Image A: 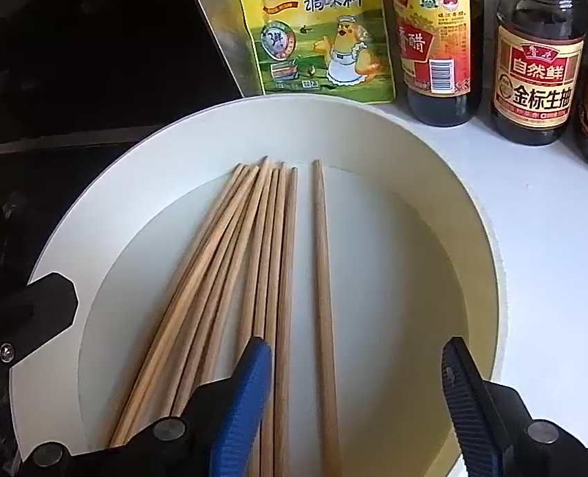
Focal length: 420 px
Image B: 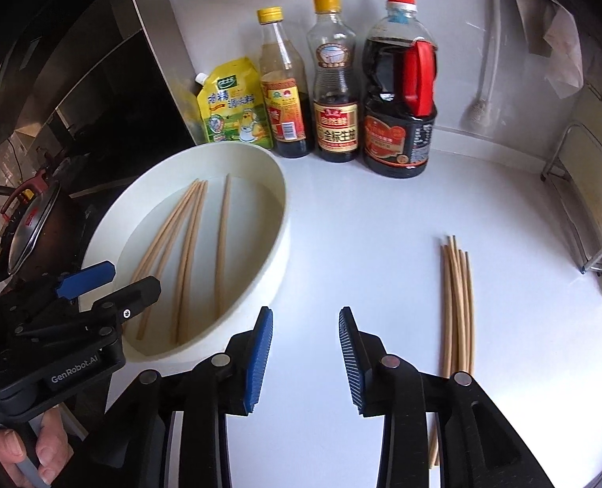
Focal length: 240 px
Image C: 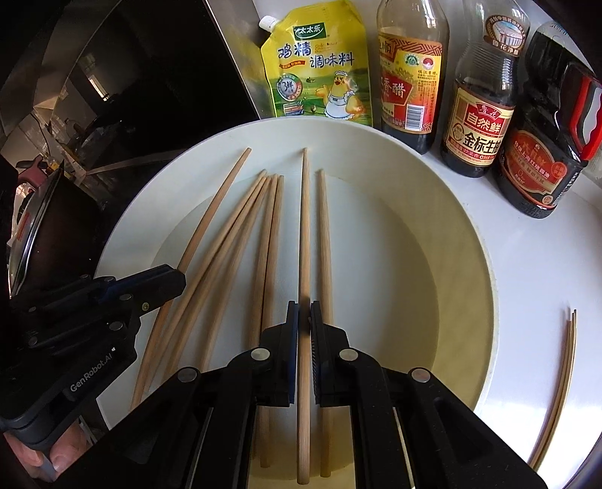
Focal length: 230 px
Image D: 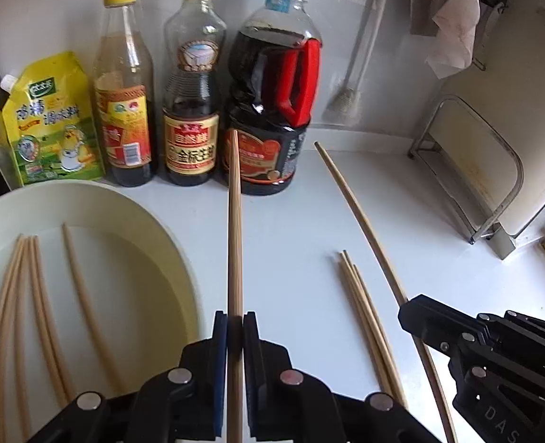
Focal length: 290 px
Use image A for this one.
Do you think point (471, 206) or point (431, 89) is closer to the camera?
Point (471, 206) is closer.
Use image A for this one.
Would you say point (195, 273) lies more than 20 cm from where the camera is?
yes
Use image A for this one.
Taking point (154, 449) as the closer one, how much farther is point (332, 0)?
My estimate is 23.2 cm.
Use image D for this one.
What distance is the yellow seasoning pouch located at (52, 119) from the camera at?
Its depth is about 26.6 cm.
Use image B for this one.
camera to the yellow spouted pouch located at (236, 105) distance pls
I'd say 35.9 cm.
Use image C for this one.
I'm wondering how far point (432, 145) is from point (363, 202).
Just about 14.7 cm.
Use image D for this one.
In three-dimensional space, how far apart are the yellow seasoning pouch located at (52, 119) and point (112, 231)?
Somewhere around 17.7 cm.
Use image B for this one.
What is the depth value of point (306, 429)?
About 16.9 cm.
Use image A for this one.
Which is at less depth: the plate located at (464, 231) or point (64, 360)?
Closer: the plate located at (464, 231)
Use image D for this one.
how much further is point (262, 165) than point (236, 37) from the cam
It's 8.0 cm farther away.
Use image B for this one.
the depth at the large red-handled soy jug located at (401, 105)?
About 24.1 cm from the camera.
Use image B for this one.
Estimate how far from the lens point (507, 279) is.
Maybe 21.0 cm.
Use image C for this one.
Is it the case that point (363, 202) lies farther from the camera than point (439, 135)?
no
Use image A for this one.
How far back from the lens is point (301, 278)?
I'd estimate 25.4 cm.
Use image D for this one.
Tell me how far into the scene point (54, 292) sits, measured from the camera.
It's 20.4 cm away.
